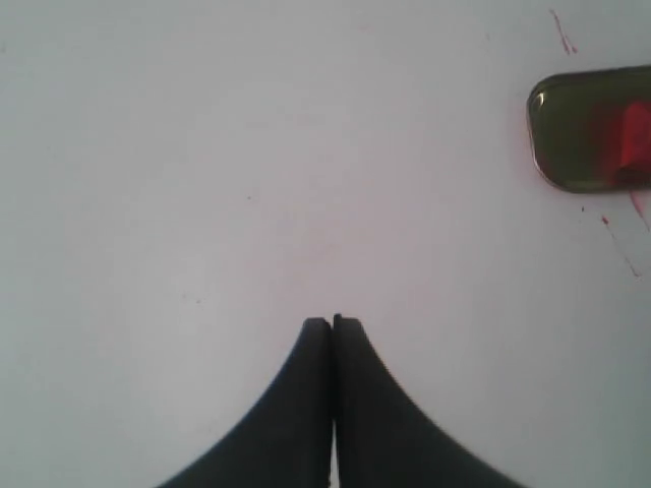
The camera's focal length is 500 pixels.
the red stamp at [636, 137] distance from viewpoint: 33.4 cm
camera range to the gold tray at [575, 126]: 33.9 cm
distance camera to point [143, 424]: 30.9 cm
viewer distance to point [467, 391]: 30.0 cm
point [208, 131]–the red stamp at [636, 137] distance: 29.0 cm
